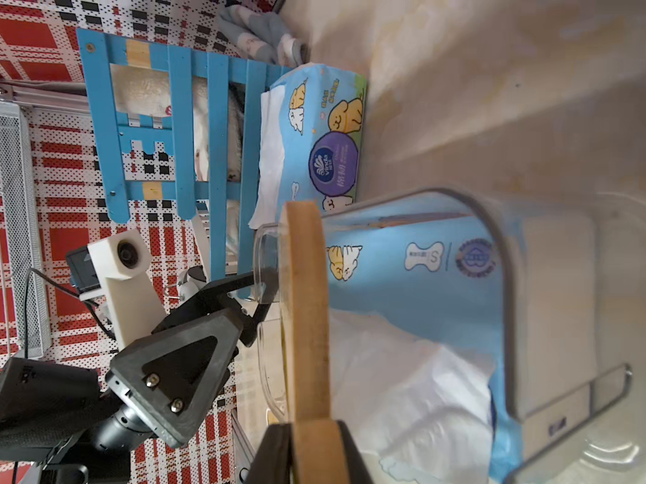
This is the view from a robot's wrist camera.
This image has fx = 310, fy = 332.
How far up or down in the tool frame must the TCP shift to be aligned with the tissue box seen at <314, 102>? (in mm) 90 millimeters up.
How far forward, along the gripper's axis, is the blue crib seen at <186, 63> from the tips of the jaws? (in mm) About 296 millimeters.
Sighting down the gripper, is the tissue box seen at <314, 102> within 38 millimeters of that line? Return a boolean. False
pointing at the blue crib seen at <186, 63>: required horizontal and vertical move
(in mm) 120 millimeters left / 123 millimeters up.
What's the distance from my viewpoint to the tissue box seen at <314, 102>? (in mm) About 247 millimeters.
